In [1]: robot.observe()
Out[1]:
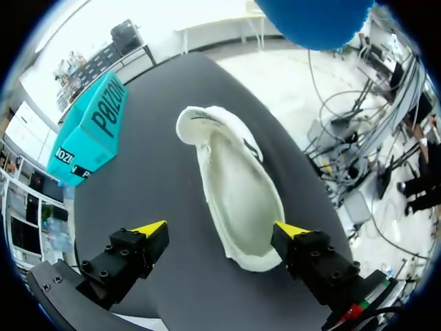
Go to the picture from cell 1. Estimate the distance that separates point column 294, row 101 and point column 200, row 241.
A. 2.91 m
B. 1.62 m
B. 1.62 m
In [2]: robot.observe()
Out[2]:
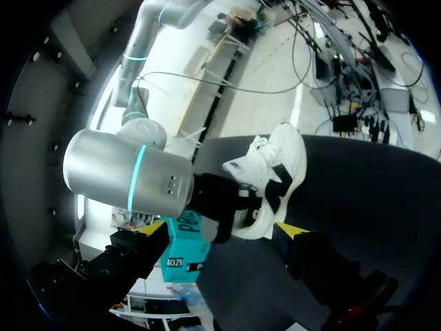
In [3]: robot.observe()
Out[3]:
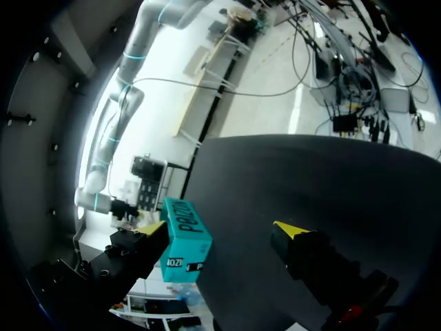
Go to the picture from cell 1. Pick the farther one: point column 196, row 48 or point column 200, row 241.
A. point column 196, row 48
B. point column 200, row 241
A. point column 196, row 48
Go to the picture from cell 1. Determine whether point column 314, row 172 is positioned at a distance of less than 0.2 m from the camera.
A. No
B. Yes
A. No
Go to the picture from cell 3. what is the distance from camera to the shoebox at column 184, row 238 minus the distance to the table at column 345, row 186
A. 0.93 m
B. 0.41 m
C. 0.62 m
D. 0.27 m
D. 0.27 m
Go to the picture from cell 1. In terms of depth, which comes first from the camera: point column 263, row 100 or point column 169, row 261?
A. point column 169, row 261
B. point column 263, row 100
A. point column 169, row 261
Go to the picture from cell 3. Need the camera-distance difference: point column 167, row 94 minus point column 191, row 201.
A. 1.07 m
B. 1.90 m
B. 1.90 m
